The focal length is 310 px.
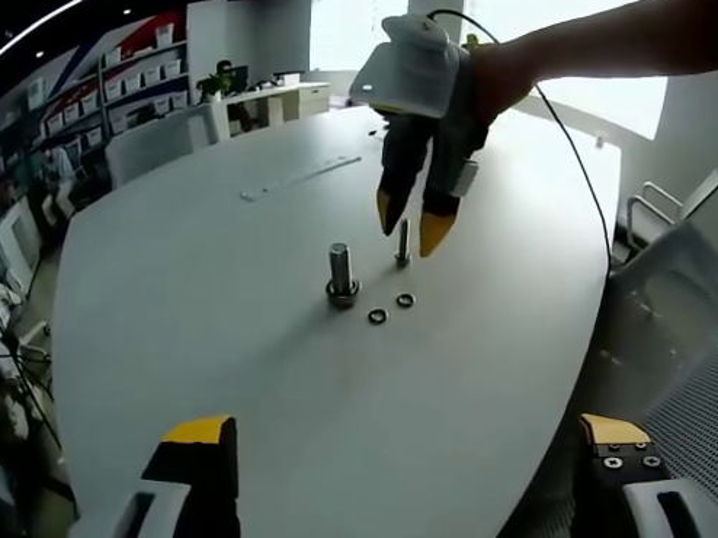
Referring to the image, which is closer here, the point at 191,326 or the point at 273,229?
the point at 191,326

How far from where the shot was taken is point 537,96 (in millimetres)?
2043

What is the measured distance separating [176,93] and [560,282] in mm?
5629

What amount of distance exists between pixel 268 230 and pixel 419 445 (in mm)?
367

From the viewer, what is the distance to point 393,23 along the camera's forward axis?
15.6 centimetres

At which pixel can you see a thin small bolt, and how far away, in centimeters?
(403, 236), 35.8 centimeters

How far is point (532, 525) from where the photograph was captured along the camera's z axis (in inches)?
5.33

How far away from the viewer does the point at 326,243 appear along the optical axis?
1.374 ft

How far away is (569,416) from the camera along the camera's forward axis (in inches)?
7.98

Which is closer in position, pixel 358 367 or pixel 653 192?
pixel 358 367

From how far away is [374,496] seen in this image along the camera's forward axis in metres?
0.17

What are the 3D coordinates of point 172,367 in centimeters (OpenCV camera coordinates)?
(-19.5, 9.5, 26.3)

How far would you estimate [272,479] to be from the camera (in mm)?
183

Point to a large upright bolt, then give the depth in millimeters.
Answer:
(342, 276), 304 millimeters

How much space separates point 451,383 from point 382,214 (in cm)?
17.2

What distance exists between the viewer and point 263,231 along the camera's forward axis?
453 mm

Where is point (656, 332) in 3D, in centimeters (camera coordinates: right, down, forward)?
(36.9, 7.3, 24.4)

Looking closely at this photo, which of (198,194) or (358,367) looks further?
(198,194)

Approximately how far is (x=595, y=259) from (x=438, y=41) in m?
0.42
